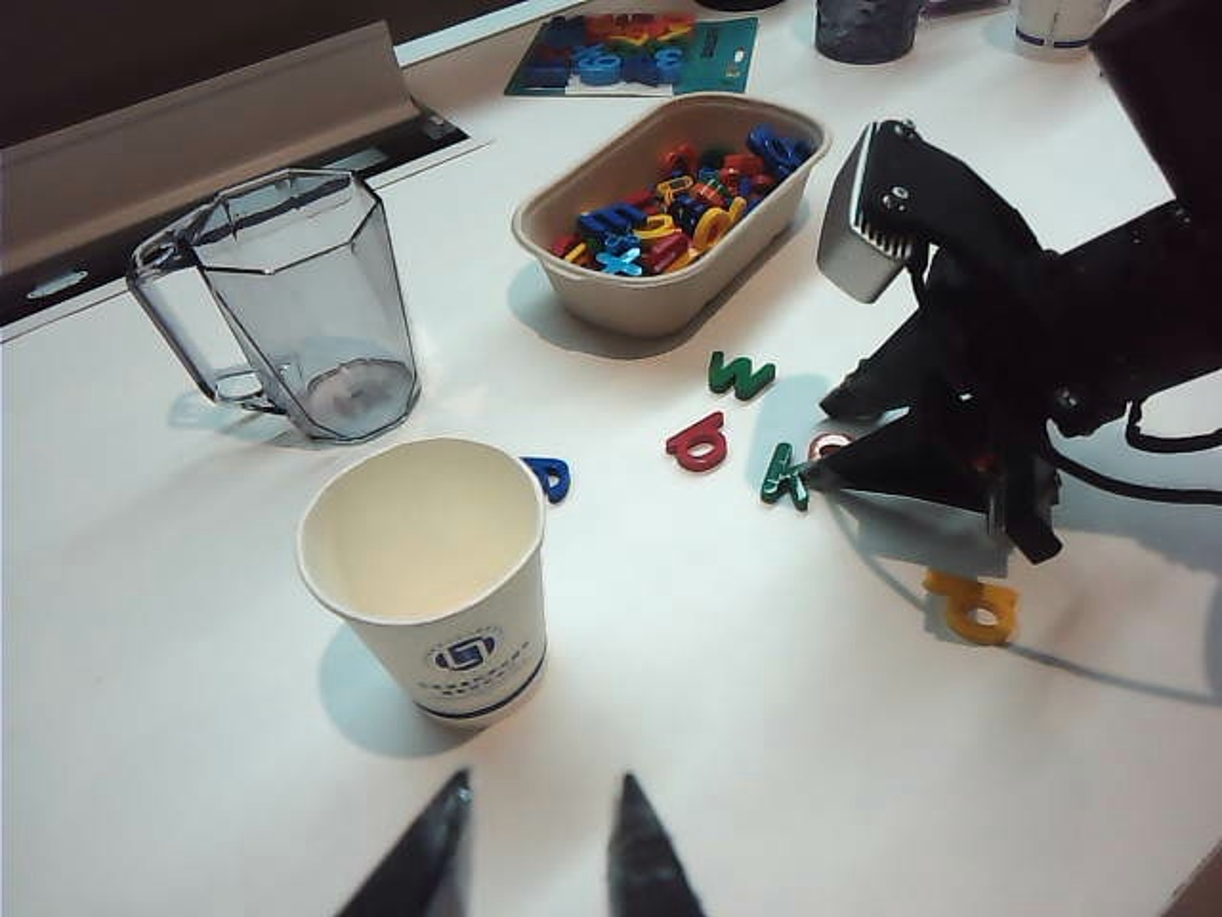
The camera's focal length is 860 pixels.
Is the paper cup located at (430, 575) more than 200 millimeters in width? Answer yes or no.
No
